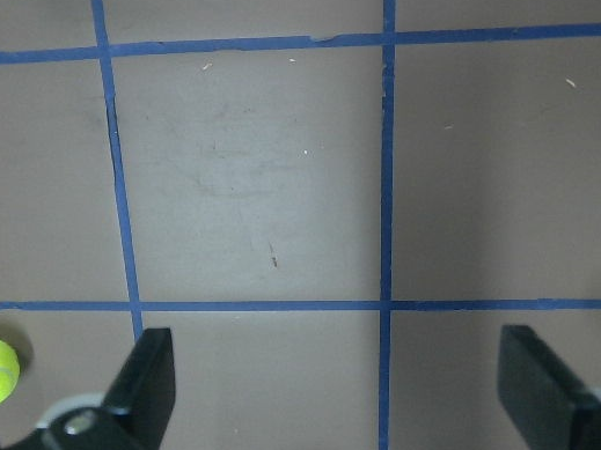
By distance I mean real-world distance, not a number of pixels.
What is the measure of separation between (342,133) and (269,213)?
0.318 ft

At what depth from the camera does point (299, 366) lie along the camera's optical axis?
1.758 ft

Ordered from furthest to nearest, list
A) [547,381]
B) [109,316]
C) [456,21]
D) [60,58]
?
[109,316], [60,58], [456,21], [547,381]

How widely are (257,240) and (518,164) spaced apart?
0.777ft

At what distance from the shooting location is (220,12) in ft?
1.432

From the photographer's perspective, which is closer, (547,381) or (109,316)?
(547,381)

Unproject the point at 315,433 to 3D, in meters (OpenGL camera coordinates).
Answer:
(0.015, -0.212, -0.559)

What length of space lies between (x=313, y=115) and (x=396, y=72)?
0.254 ft

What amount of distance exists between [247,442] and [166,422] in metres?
0.464

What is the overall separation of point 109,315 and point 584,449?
501 millimetres

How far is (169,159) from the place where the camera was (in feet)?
1.569

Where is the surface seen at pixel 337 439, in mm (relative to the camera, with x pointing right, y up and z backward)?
(38, -217, -559)

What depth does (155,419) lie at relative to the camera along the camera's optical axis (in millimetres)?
129

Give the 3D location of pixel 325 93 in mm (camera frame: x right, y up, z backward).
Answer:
(21, 111, -452)

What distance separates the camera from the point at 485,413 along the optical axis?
540mm

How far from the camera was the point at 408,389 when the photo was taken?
0.536 m

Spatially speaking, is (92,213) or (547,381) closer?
(547,381)

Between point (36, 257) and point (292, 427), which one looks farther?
point (292, 427)

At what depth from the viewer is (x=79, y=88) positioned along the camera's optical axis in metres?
0.463

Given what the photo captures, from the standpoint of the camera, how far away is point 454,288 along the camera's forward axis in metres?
0.500

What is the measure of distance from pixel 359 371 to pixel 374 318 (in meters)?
0.059

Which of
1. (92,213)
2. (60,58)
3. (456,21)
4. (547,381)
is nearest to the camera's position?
(547,381)

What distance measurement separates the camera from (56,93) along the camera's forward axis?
1.529 feet
